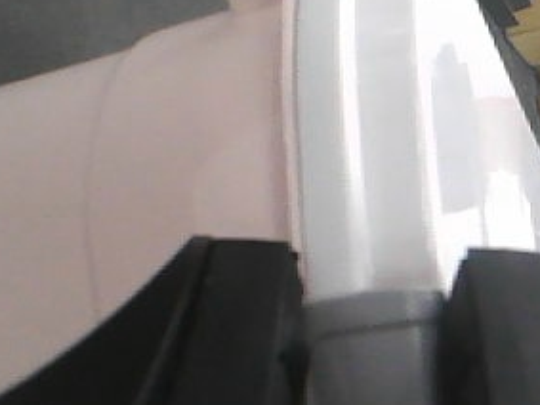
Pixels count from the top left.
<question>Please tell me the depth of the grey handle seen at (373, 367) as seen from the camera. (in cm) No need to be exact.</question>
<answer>11 centimetres.</answer>
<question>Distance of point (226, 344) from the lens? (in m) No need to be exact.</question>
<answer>0.10 metres.</answer>
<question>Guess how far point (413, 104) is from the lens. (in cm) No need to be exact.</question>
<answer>14 centimetres.</answer>
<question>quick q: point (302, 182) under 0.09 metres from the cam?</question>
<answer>Nope.</answer>
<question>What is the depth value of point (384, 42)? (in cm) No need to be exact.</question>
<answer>14 centimetres.</answer>
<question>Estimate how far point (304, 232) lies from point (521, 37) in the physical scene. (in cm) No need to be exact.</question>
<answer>172 centimetres.</answer>
